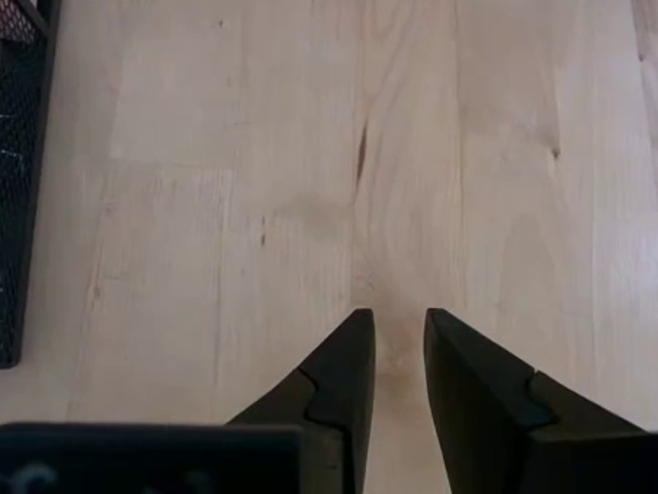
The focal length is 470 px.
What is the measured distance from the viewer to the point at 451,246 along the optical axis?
7.36 inches

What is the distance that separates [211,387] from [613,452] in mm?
140

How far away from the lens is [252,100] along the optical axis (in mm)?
188

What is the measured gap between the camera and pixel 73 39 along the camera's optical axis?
0.183 m

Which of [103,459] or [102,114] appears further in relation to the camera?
[102,114]

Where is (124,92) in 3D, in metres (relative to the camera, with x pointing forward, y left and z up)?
(0.181, 0.078, 0.059)

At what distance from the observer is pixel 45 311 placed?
0.523 ft

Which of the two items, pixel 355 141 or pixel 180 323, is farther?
pixel 355 141

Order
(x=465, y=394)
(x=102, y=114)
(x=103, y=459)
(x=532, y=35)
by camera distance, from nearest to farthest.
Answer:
(x=103, y=459)
(x=465, y=394)
(x=102, y=114)
(x=532, y=35)

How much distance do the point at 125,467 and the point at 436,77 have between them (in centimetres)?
20.0

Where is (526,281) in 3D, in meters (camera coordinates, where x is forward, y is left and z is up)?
(0.188, -0.080, -0.014)

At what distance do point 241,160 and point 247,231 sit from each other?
0.093ft

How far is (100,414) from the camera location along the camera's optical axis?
155 millimetres

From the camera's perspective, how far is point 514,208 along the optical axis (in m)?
0.195

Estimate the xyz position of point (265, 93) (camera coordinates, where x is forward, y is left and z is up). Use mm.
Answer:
(190, 26, 62)

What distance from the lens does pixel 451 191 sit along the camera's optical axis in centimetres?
19.2

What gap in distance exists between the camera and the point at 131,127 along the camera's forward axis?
17.8 centimetres

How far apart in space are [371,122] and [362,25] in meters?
0.046

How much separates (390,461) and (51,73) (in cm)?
18.9

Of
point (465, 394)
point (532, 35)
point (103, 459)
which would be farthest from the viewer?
point (532, 35)

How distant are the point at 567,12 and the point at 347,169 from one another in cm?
14.0

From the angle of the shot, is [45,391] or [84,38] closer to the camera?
[45,391]

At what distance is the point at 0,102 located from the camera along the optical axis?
0.147 meters
